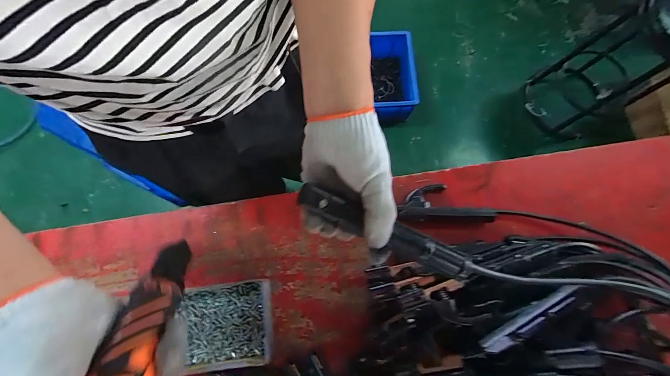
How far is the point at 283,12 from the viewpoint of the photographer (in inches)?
14.43

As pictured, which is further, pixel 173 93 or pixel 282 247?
pixel 282 247

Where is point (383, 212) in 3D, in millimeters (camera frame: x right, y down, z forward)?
(44, 22, 276)

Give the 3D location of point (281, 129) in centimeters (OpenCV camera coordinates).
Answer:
(-9.5, -10.4, 54.0)

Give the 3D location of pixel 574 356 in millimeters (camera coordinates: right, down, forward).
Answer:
(313, 221, 398)

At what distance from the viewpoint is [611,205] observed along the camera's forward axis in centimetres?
67.4

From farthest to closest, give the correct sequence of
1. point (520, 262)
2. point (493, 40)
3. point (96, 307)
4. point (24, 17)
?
point (493, 40)
point (520, 262)
point (96, 307)
point (24, 17)

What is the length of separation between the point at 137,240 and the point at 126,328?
35.3 cm

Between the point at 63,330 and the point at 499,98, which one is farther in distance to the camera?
the point at 499,98

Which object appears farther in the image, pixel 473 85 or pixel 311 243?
pixel 473 85

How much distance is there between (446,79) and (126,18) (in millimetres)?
1468

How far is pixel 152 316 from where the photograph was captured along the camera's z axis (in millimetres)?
250

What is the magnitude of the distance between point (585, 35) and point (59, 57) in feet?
6.282

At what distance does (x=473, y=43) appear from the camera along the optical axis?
1.506 metres

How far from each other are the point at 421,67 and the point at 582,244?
1.195 metres

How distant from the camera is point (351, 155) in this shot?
0.285 meters

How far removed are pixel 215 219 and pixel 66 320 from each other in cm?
33.7

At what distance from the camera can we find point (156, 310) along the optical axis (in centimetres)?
25.5

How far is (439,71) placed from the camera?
1.450 m

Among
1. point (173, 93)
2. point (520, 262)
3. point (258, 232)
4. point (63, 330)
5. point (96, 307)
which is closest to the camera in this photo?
point (63, 330)

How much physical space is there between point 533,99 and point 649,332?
1340mm

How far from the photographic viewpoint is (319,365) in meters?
0.460

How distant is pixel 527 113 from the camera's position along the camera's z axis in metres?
1.379
